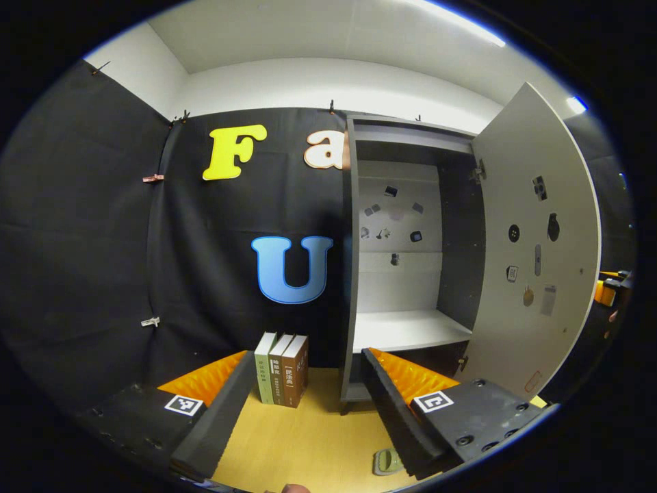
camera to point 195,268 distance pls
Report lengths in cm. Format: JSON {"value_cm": 78.4}
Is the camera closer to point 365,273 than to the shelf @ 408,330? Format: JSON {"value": false}
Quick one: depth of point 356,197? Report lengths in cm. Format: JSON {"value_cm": 45.8}
